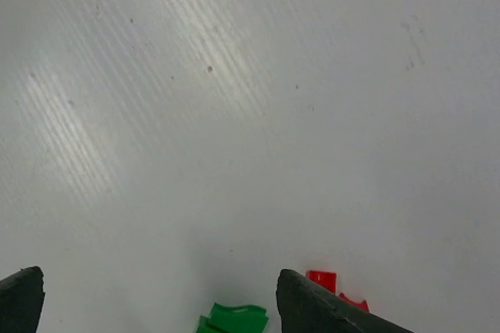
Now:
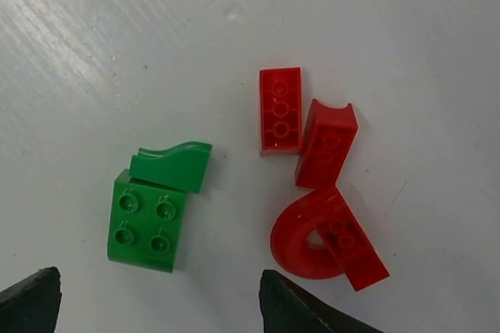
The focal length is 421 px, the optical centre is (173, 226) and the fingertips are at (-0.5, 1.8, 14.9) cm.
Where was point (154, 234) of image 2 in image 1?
out of view
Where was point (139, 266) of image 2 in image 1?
out of view
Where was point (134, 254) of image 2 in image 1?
out of view
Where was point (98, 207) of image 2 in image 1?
out of view
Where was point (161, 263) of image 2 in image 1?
out of view
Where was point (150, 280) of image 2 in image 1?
out of view
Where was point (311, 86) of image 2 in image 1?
[341, 286]
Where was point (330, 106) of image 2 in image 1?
[352, 299]
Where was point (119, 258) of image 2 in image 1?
out of view
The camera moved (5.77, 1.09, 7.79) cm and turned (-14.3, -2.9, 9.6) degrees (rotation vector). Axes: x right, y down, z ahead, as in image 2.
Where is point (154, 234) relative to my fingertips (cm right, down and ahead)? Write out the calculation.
Match in image 1: out of view, so can't triangulate
Estimated depth ≈ 18.5 cm
Right of the camera = (x - centre x) × depth / focal length = (154 - 173) × 18.5 / 421 = -0.8 cm
Down from the camera = (y - centre y) × depth / focal length = (234 - 226) × 18.5 / 421 = 0.4 cm
From the fingertips = (right, down, depth) - fingertips = (-0.8, 0.4, 18.5) - (-0.5, 1.8, 14.9) = (-0.3, -1.4, 3.6) cm
Would the fingertips close on that exact spot? no
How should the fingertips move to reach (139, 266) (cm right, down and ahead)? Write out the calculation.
Match in image 1: out of view, so can't triangulate
Estimated depth ≈ 19.7 cm
Right of the camera = (x - centre x) × depth / focal length = (139 - 173) × 19.7 / 421 = -1.6 cm
Down from the camera = (y - centre y) × depth / focal length = (266 - 226) × 19.7 / 421 = 1.9 cm
From the fingertips = (right, down, depth) - fingertips = (-1.6, 1.9, 19.7) - (-0.5, 1.8, 14.9) = (-1.1, 0.1, 4.8) cm
Would the fingertips close on that exact spot? no
